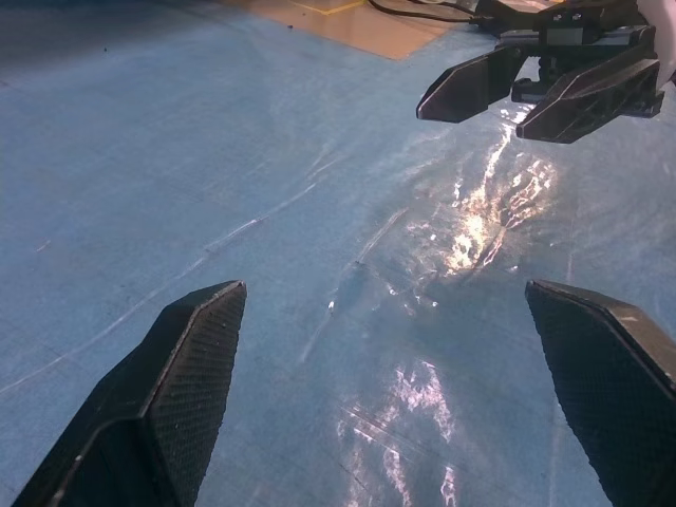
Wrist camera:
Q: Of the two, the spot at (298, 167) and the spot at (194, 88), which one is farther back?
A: The spot at (194, 88)
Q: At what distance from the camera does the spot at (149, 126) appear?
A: About 29.2 centimetres
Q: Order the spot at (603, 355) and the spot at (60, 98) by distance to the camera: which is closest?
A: The spot at (603, 355)
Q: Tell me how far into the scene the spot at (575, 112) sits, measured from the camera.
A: About 16.6 centimetres
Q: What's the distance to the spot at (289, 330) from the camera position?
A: About 18.4 centimetres
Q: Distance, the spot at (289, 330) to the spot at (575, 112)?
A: About 15.0 centimetres
